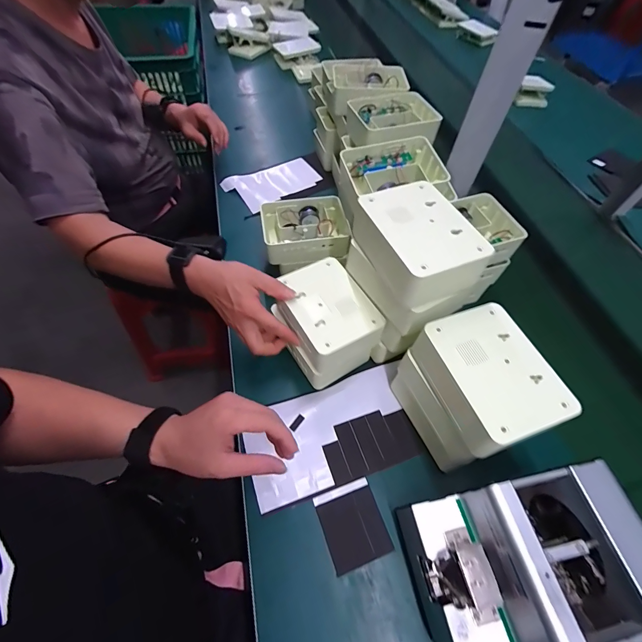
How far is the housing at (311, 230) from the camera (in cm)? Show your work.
Endpoints: (264, 241), (349, 223)
Physical span ≈ 15.2 cm
Span in the image = √((349 − 264)² + (241 − 223)²) = 87 px
Focal length ≈ 330 px
Depth = focal length × physical span / span in the image = 330 × 15.2 / 87 = 57.7 cm
